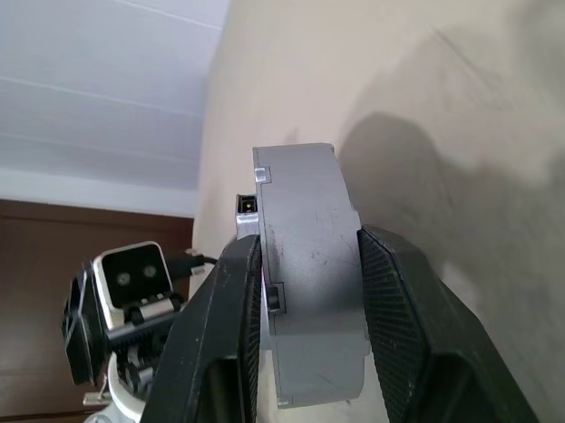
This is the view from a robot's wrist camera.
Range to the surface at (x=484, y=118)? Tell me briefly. Depth: 104 mm.
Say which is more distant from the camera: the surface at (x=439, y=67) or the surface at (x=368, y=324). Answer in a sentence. The surface at (x=439, y=67) is the more distant one.
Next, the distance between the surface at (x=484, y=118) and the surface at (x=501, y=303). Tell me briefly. About 52 mm apart.
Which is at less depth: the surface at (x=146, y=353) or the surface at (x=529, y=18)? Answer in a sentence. I'd say the surface at (x=529, y=18).
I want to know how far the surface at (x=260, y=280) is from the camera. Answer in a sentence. The surface at (x=260, y=280) sits about 87 mm away.
